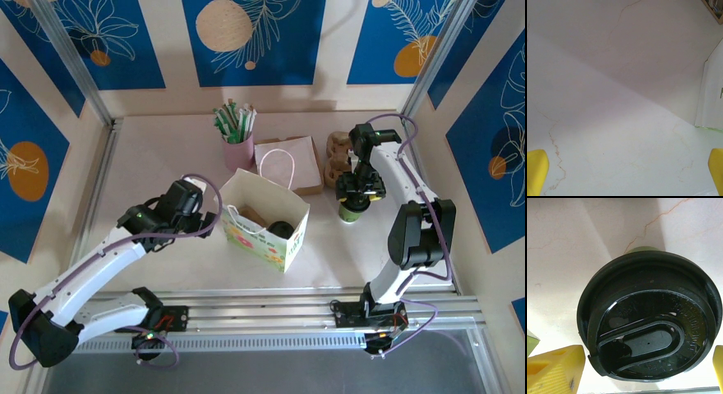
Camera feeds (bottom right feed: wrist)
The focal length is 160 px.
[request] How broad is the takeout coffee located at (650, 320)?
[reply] 3.3 inches.
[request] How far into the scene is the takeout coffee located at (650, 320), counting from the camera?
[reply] 3.2 inches.
